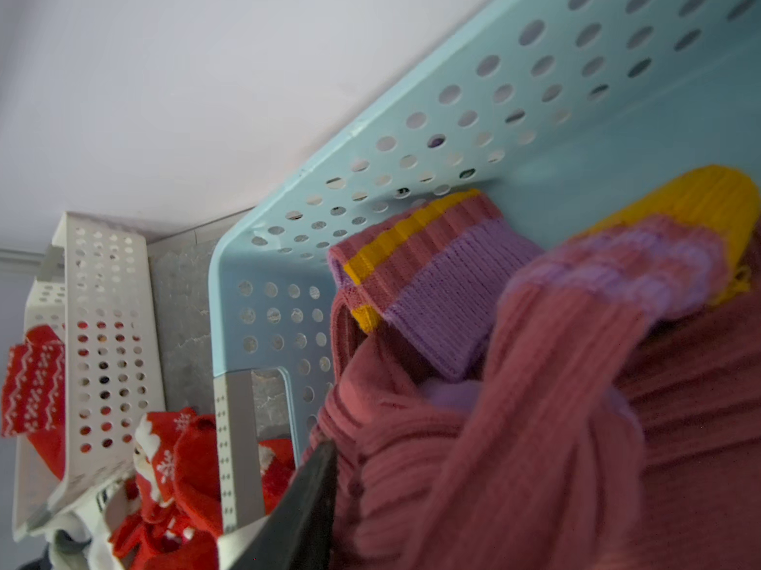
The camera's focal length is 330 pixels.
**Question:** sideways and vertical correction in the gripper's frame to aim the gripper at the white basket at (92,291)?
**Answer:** left: 350mm, down: 94mm

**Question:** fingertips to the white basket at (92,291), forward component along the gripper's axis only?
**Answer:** 263mm

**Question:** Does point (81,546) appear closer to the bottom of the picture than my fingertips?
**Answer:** yes

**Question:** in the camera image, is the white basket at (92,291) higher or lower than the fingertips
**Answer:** higher

